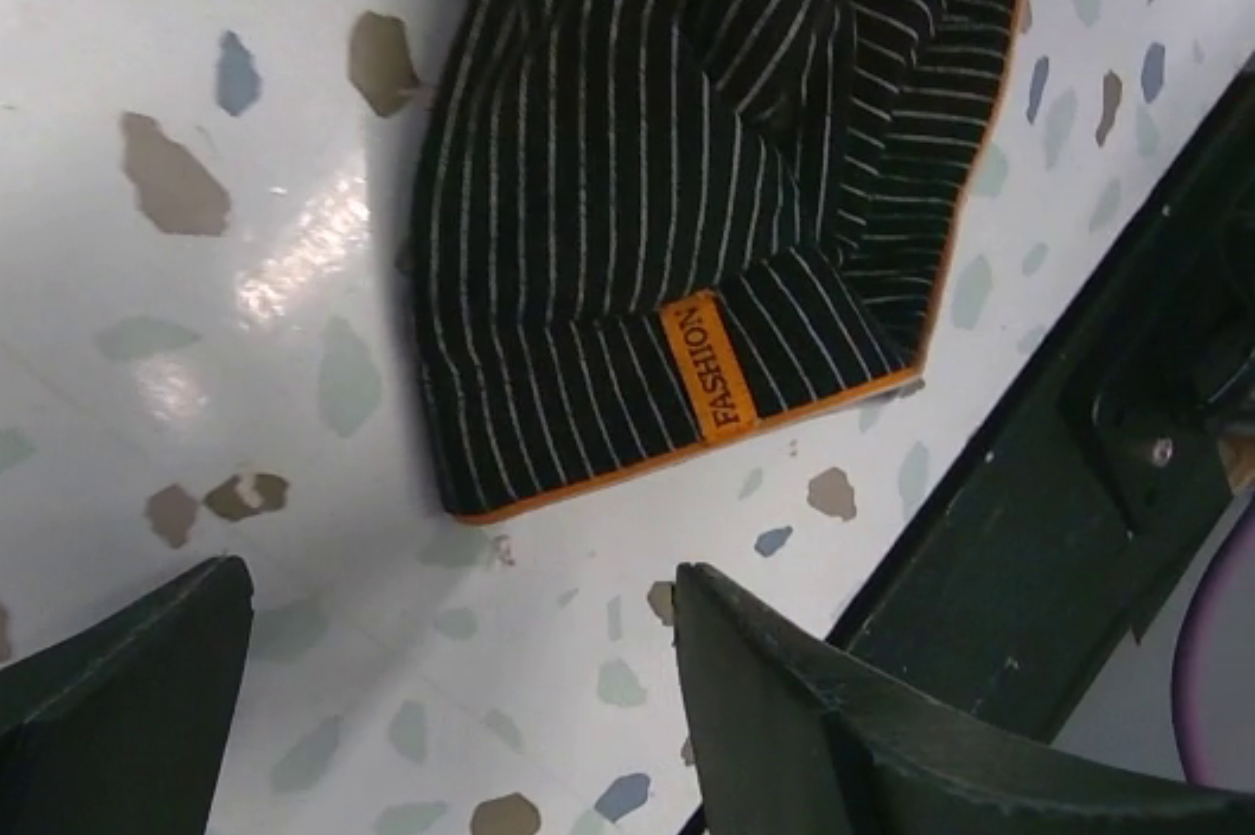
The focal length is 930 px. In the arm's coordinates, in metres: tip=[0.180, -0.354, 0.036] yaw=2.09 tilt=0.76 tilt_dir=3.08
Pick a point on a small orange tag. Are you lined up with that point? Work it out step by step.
Small orange tag: at (703, 354)
Going straight down, the gripper lands at: (396, 530)
Gap right in the image: about 0.049 m
Gap up in the image: about 0.033 m
Image right, in the arm's axes = (cos(yaw), sin(yaw)) = (cos(2.09), sin(2.09)) = (-0.496, 0.868)
Image up, in the arm's axes = (-sin(yaw), cos(yaw)) = (-0.868, -0.496)
Move = gap right * image right + gap up * image up = 0.049 * (-0.496, 0.868) + 0.033 * (-0.868, -0.496) = (-0.053, 0.026) m
Target = tip + move = (0.180, -0.354) + (-0.053, 0.026) = (0.127, -0.328) m
Length of the move = sqrt((-0.053)^2 + 0.026^2) = 0.059 m
Lined up (within 0.02 m)? 0.059 >= 0.02, so no
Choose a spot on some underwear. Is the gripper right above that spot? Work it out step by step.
Underwear: at (720, 86)
Going straight down, the gripper lands at: (396, 530)
Gap right in the image: about 0.042 m
Gap up in the image: about 0.077 m
Image right, in the arm's axes = (cos(yaw), sin(yaw)) = (cos(2.09), sin(2.09)) = (-0.496, 0.868)
Image up, in the arm's axes = (-sin(yaw), cos(yaw)) = (-0.868, -0.496)
Move = gap right * image right + gap up * image up = 0.042 * (-0.496, 0.868) + 0.077 * (-0.868, -0.496) = (-0.088, -0.002) m
Target = tip + move = (0.180, -0.354) + (-0.088, -0.002) = (0.092, -0.356) m
Length of the move = sqrt((-0.088)^2 + (-0.002)^2) = 0.088 m
Lined up (within 0.02 m)? 0.088 >= 0.02, so no
